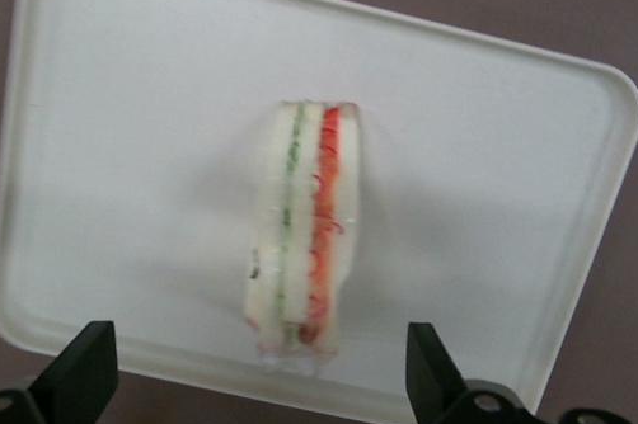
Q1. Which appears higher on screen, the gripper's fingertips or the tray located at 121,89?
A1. The tray located at 121,89.

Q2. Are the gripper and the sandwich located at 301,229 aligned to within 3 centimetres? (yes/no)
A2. Yes.

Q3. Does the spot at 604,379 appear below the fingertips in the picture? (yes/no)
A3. Yes.

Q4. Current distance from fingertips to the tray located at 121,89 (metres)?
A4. 0.202 metres.

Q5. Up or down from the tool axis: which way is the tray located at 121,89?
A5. Up.

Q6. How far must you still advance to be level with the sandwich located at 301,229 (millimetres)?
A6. 98 millimetres.

